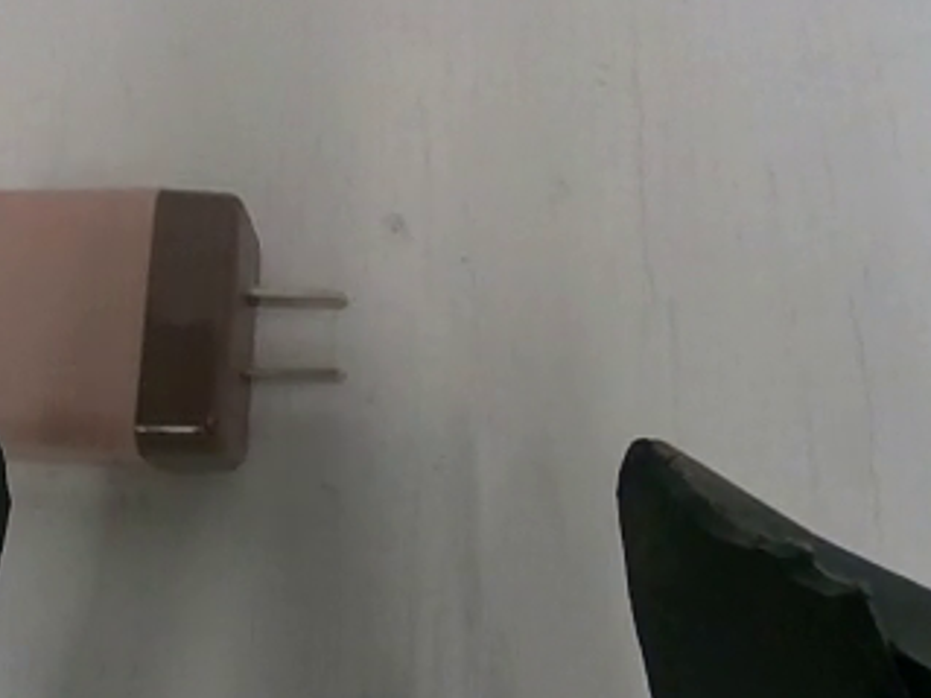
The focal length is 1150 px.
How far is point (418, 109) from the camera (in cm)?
20.2
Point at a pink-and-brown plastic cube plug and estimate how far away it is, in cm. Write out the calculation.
Position in the image: (100, 311)
Endpoints: (129, 462), (150, 192)
Span in pixels = √((150 − 129)² + (462 − 192)²) = 271 px
Real span ≈ 4.1 cm
Depth = focal length × real span ÷ span in pixels = 1150 × 4.1 ÷ 271 = 17.4 cm
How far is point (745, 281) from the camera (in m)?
0.193
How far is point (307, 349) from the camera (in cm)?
19.2
